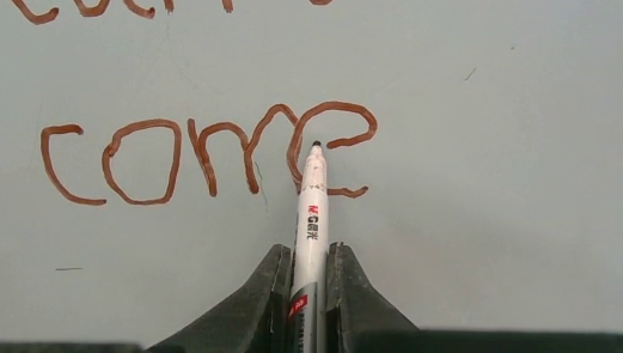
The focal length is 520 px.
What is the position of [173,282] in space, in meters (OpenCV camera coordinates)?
(-0.061, 0.047, 0.231)

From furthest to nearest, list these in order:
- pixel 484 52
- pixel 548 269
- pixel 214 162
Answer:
pixel 548 269 → pixel 214 162 → pixel 484 52

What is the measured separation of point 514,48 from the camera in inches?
7.26

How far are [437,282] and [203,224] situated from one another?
107 mm

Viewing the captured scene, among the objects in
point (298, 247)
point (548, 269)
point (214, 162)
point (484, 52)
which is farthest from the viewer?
point (548, 269)

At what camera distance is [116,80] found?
196 millimetres

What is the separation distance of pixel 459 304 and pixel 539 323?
44 mm

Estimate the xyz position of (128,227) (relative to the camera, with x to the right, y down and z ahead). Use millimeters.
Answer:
(-76, 22, 219)

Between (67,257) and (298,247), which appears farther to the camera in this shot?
(67,257)

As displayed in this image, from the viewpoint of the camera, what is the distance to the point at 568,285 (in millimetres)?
234

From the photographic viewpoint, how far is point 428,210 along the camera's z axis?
0.215 meters

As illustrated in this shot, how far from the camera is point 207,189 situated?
211mm

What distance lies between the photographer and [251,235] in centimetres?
22.0

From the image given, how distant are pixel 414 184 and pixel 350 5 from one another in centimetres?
7.4

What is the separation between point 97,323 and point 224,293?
61 mm

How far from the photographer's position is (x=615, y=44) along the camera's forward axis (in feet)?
0.598

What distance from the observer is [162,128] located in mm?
202

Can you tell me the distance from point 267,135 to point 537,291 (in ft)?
0.475

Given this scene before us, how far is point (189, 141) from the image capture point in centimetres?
20.3

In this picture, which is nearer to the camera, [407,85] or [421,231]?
[407,85]

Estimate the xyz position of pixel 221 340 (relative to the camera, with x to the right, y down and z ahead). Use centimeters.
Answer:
(-1.4, 2.5, 7.8)

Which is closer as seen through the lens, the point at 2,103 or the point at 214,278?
the point at 2,103

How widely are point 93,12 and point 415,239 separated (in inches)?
5.98
